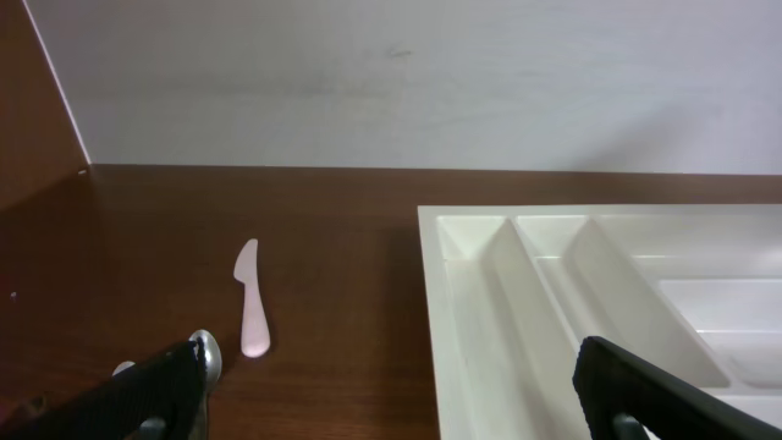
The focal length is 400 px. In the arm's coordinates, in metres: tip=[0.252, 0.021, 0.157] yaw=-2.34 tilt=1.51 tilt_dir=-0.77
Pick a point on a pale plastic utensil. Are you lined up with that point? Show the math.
Pale plastic utensil: pixel (257, 341)
Where the gripper would land, going straight down: below the image
Gap right in the image ≈ -0.105 m
Gap up in the image ≈ 0.154 m
Image right, in the arm's axes = (cos(yaw), sin(yaw)) = (cos(-2.34), sin(-2.34)) = (-0.696, -0.718)
Image up, in the arm's axes = (-sin(yaw), cos(yaw)) = (0.718, -0.696)
Move = gap right × image right + gap up × image up = -0.105 × (-0.696, -0.718) + 0.154 × (0.718, -0.696) = (0.184, -0.032) m
Target = tip + move = (0.252, 0.021) + (0.184, -0.032) = (0.436, -0.011) m
Length of the move = √(0.184² + (-0.032)²) = 0.187 m
Lined up (within 0.02 m)? 0.187 ≥ 0.02, so no
